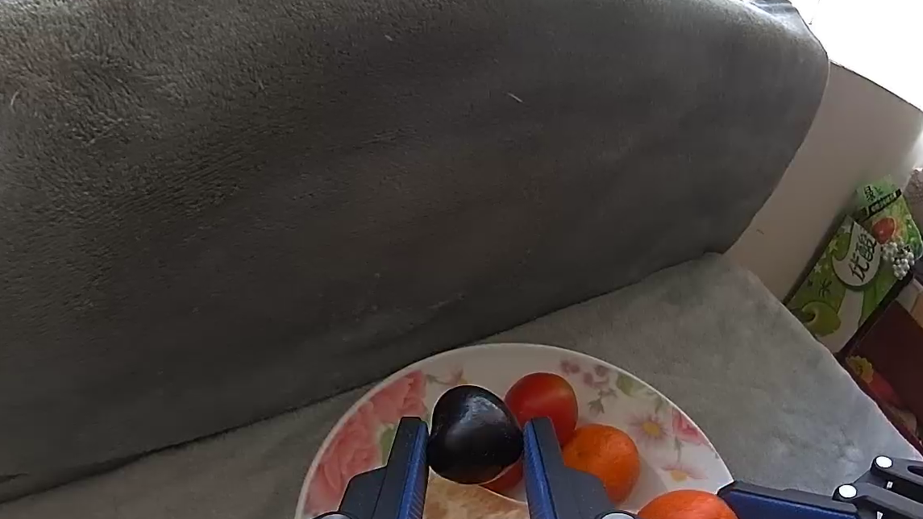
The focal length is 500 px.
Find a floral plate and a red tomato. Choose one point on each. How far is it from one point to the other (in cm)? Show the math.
Floral plate: pixel (679, 458), depth ≈ 20.0 cm
Red tomato: pixel (541, 392), depth ≈ 19.3 cm
Difference across the image ≈ 7.3 cm
Depth difference = 20.0 - 19.3 = 0.7 cm
Total distance = √(difference across the image² + depth difference²) = √(7.3² + 0.7²) = 7.3 cm
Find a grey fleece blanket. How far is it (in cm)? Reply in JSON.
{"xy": [160, 188], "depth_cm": 10.9}
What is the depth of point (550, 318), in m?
0.29
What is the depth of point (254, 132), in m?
0.12
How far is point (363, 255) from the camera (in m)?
0.18
